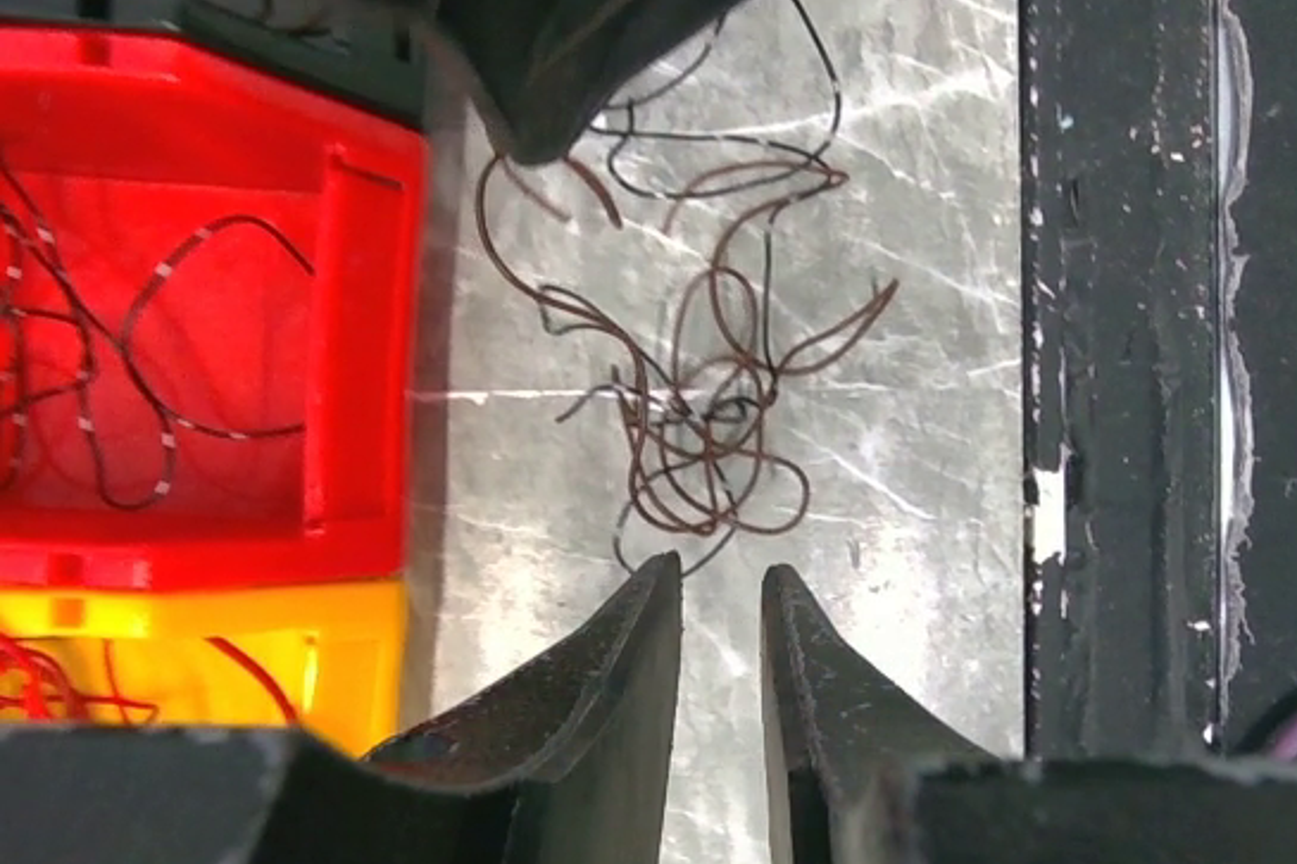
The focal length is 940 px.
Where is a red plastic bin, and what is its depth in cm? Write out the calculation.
Position in the image: (139, 139)
Opposite edges: (214, 58), (214, 586)
Size in pixels = 586 - 58 = 528 px
True size ≈ 11.9 cm
Depth = focal length * true size / size in pixels = 940 * 11.9 / 528 = 21.2 cm
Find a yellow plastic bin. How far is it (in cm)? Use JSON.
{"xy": [324, 643], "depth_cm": 23.6}
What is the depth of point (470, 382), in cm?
28.3
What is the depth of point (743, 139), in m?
0.289
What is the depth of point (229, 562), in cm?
21.5
